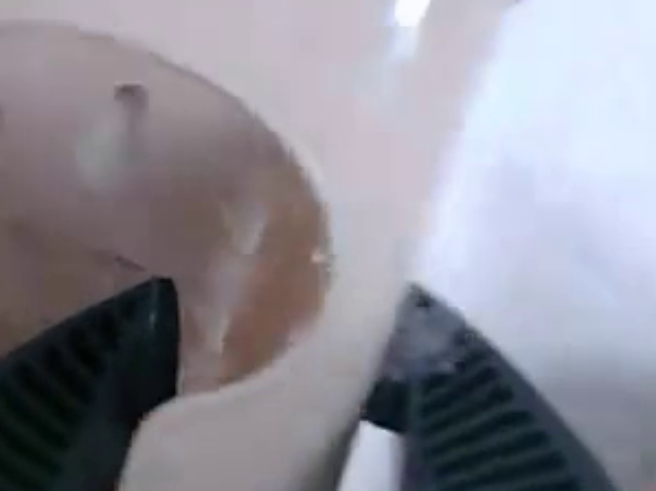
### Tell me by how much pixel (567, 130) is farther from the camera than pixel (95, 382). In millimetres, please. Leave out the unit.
98

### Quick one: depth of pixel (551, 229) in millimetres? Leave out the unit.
207

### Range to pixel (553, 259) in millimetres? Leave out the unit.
207

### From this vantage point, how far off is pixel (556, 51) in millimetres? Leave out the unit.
209

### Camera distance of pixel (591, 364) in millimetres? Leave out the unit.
207

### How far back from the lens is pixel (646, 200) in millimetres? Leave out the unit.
211

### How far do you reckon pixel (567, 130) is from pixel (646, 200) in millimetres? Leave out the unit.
21

